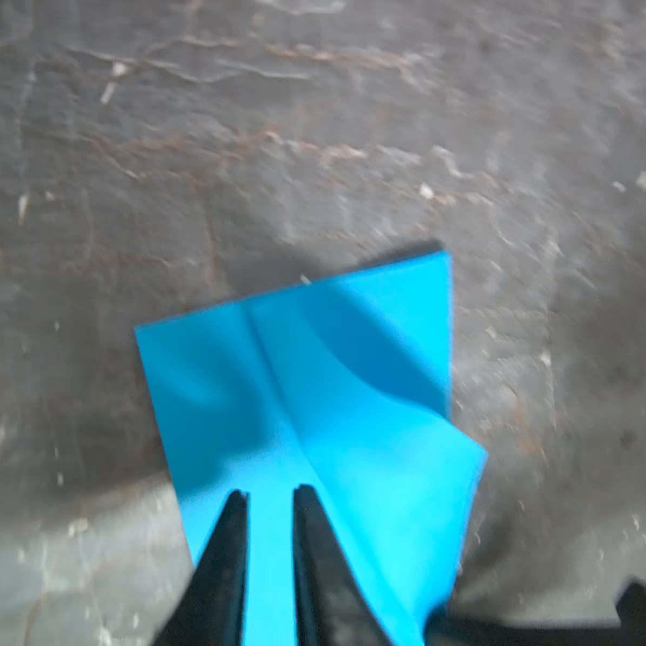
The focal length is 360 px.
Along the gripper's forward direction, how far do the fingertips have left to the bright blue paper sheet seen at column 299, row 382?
0.026 meters
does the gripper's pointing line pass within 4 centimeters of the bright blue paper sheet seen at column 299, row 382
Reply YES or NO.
YES
